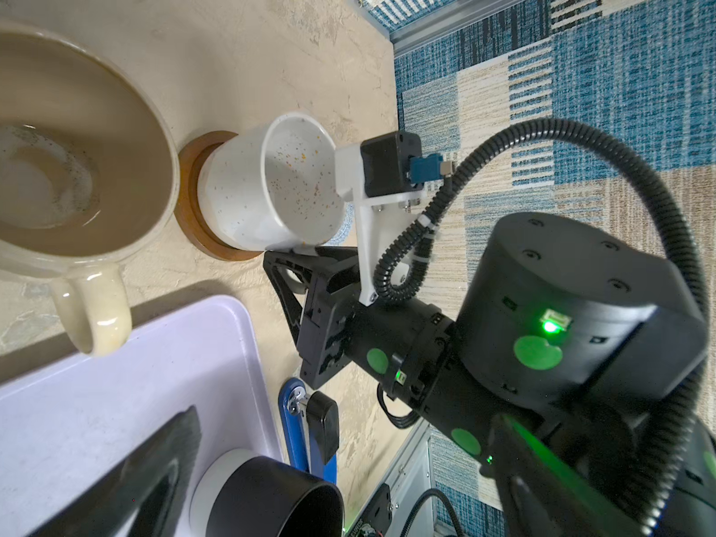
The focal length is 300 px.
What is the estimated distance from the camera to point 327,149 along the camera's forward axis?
24.0 centimetres

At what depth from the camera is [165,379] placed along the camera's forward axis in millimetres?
229

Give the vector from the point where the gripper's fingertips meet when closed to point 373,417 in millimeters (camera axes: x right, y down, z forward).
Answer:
(30, 179, 405)

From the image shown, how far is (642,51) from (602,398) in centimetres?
53.1

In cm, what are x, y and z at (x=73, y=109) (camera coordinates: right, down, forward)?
(-14.9, -7.8, 14.6)

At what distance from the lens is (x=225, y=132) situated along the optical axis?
25.9cm

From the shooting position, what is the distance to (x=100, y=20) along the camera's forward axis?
0.191 meters

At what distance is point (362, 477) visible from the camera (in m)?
0.476

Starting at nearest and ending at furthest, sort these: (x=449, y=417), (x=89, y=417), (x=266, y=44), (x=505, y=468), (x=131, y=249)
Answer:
(x=505, y=468)
(x=131, y=249)
(x=449, y=417)
(x=89, y=417)
(x=266, y=44)

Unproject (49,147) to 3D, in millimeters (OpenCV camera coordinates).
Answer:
(-183, -67, 167)

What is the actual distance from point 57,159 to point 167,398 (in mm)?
170

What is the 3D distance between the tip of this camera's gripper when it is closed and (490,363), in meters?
0.073

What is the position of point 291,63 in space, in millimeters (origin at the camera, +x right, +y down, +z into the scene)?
(-78, -222, 337)

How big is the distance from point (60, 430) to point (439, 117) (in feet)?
2.132

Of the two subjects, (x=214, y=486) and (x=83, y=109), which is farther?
(x=214, y=486)

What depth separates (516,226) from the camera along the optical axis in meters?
0.129

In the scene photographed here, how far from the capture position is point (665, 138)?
1.401 ft

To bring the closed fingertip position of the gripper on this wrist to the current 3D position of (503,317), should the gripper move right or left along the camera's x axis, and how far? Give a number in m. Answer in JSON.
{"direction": "right", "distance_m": 0.062}

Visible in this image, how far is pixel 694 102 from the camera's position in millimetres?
407

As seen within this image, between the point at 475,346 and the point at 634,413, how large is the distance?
61 mm

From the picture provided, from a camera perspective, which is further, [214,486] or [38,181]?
[214,486]

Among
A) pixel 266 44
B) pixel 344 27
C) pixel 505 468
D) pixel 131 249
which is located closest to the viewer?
pixel 505 468

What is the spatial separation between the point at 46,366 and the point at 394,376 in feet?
0.660

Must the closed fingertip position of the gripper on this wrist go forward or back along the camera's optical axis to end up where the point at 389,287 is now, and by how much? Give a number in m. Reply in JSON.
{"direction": "forward", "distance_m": 0.074}

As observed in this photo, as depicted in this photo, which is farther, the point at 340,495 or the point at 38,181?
the point at 340,495

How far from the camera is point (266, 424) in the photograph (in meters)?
0.308

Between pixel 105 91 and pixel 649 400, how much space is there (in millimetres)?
258
